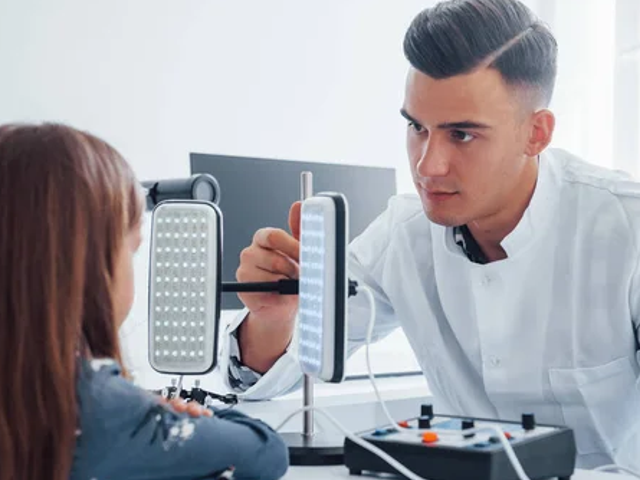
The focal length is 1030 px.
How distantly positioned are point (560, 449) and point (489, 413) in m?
0.62

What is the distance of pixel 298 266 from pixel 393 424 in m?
0.32

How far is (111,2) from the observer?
2.13 m

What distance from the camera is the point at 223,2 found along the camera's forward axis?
2331 mm

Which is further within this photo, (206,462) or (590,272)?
(590,272)

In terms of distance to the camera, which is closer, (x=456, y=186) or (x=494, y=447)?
(x=494, y=447)

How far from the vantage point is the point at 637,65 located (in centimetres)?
311

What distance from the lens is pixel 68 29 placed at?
2062mm

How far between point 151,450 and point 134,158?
120 cm

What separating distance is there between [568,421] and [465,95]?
0.56m

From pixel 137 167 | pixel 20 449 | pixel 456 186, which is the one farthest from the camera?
pixel 137 167

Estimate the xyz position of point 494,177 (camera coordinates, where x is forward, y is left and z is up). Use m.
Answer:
(1.68, -0.28, 0.10)

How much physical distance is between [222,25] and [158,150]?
34 centimetres

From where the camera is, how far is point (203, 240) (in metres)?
1.35

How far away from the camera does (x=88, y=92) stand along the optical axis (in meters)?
2.09

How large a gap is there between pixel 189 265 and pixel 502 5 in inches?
29.2

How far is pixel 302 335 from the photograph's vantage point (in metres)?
1.31

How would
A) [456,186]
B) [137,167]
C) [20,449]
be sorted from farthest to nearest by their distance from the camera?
[137,167], [456,186], [20,449]

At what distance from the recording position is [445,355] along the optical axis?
1779 mm

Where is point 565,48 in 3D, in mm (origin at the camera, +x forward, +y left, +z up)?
(3119, -747, 584)

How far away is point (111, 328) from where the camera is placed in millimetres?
1142

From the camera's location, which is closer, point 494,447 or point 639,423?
point 494,447

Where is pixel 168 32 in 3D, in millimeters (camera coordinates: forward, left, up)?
(2230, 323, 445)
